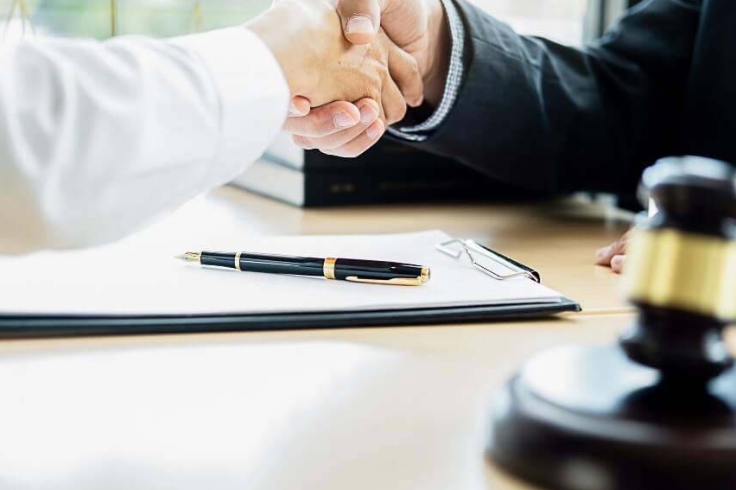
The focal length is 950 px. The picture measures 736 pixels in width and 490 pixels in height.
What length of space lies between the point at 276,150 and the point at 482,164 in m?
0.32

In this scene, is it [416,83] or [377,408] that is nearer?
[377,408]

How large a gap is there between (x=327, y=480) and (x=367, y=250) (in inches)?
17.2

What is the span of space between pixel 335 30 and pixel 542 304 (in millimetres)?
395

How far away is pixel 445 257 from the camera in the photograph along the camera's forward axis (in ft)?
2.83

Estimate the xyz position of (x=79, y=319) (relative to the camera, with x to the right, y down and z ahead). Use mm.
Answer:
(-200, 52, 658)

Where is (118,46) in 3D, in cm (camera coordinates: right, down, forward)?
(-16, -13, 60)

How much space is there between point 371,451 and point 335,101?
61cm

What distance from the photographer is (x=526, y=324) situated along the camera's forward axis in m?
0.72

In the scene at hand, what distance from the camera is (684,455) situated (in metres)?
0.39

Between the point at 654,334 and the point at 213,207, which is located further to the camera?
the point at 213,207

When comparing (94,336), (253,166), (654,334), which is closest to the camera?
(654,334)

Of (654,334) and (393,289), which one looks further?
(393,289)

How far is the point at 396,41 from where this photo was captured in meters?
1.15

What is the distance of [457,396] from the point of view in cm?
56

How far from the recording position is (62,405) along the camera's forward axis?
1.75ft

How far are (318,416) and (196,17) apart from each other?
115 centimetres

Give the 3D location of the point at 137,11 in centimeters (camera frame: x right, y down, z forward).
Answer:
(-59, -59, 240)

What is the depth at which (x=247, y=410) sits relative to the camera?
1.74 feet

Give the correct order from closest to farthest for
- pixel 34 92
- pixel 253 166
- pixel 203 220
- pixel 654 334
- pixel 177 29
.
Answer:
pixel 654 334, pixel 34 92, pixel 203 220, pixel 253 166, pixel 177 29

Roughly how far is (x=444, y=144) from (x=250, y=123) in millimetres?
505

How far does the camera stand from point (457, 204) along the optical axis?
1326mm

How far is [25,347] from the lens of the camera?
63 centimetres
